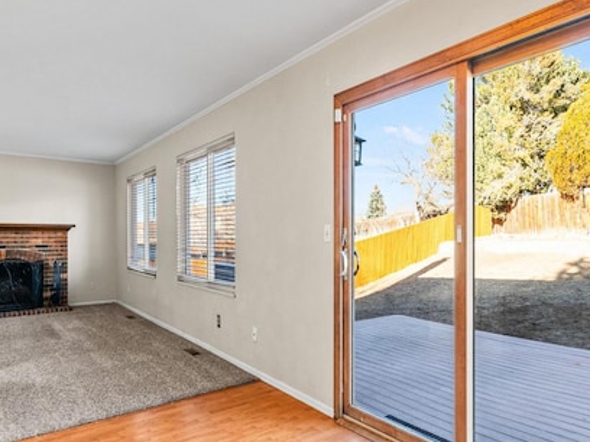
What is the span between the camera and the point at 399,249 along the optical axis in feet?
8.51

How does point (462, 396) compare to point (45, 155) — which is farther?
point (45, 155)

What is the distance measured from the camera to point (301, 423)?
270cm

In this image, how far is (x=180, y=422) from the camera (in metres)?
2.71

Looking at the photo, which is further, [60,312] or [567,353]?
[60,312]

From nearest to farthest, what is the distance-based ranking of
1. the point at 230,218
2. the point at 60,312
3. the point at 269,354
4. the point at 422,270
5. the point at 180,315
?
the point at 422,270 < the point at 269,354 < the point at 230,218 < the point at 180,315 < the point at 60,312

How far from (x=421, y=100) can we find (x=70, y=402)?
304 centimetres

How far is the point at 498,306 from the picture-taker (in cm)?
211

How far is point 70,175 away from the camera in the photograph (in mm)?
6977

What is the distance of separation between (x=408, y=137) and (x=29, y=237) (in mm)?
6232

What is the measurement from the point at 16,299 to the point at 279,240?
203 inches

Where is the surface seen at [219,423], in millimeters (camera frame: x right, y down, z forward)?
(-486, 1300, 2698)

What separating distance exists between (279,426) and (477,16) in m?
2.50

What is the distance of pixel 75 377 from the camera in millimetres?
3457

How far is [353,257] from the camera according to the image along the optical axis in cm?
277

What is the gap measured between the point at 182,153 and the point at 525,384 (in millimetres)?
4032

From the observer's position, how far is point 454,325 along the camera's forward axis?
2151 millimetres

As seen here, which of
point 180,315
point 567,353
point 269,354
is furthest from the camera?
point 180,315

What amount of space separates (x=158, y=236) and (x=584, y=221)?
15.7 feet

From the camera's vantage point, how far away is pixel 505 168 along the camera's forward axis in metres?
2.10

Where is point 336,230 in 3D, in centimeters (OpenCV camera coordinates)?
(27, 7, 283)

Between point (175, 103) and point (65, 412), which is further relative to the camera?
point (175, 103)

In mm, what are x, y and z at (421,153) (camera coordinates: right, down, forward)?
(709, -371, 2484)
